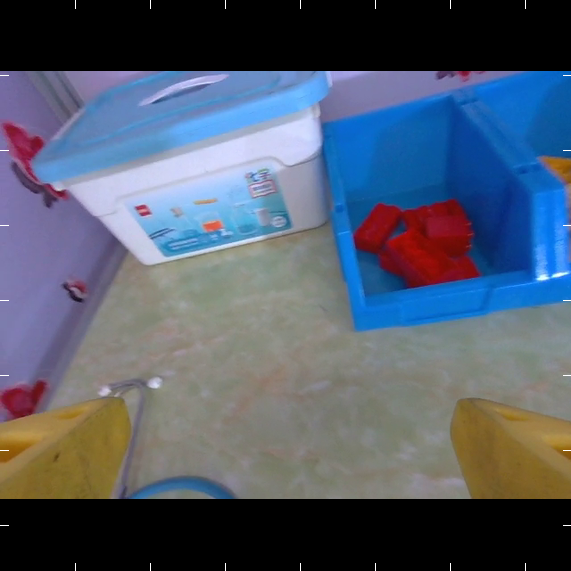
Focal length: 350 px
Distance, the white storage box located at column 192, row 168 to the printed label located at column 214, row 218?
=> About 7.3 centimeters
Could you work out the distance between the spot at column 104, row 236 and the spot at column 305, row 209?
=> About 38.9 centimeters
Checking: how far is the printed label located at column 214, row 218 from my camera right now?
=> About 43.2 centimeters
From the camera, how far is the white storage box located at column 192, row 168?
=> About 37.5 centimeters
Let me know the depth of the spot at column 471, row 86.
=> About 36.8 centimeters
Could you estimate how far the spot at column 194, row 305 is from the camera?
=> About 42.8 centimeters
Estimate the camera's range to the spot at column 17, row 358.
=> About 43.4 centimeters
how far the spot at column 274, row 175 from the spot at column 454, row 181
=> About 21.1 centimeters
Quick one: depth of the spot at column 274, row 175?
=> About 38.9 centimeters
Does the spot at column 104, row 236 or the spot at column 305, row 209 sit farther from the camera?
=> The spot at column 104, row 236
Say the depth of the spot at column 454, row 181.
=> About 40.7 centimeters
